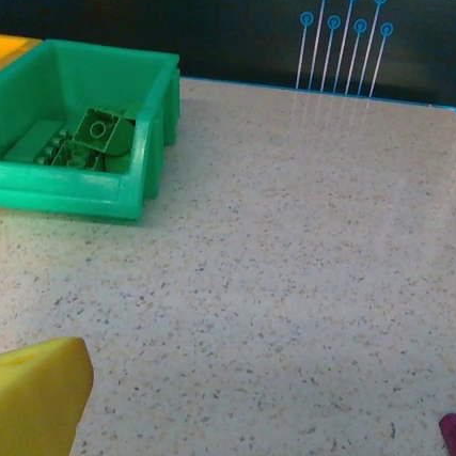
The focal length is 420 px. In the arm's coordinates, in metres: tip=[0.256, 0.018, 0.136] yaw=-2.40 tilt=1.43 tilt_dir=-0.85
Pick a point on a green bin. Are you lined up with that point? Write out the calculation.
Green bin: at (38, 98)
Spot straight below the gripper: below the image
Gap right in the image ≈ -0.208 m
Gap up in the image ≈ 0.281 m
Image right, in the arm's axes = (cos(yaw), sin(yaw)) = (cos(-2.40), sin(-2.40)) = (-0.737, -0.675)
Image up, in the arm's axes = (-sin(yaw), cos(yaw)) = (0.675, -0.737)
Move = gap right · image right + gap up · image up = -0.208 · (-0.737, -0.675) + 0.281 · (0.675, -0.737) = (0.343, -0.067) m
Goal = tip + move = (0.256, 0.018) + (0.343, -0.067) = (0.599, -0.049) m
Distance to move = √(0.343² + (-0.067)²) = 0.349 m
Lined up (within 0.02 m)? 0.349 ≥ 0.02, so no
